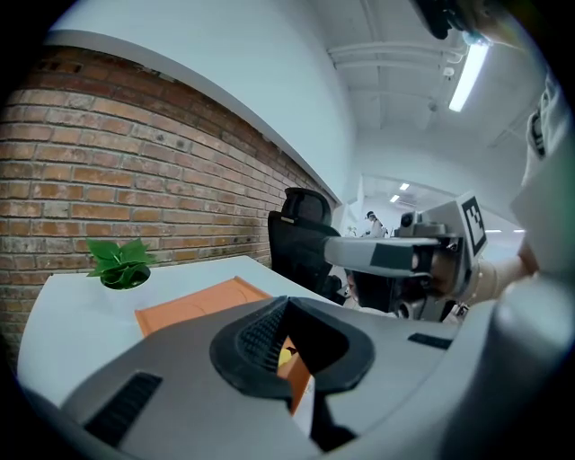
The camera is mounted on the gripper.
- distance from camera to the spot at (347, 234): 324 centimeters
- the spot at (264, 254) vs the box seen at (193, 305) closest: the box seen at (193, 305)
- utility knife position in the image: no utility knife visible
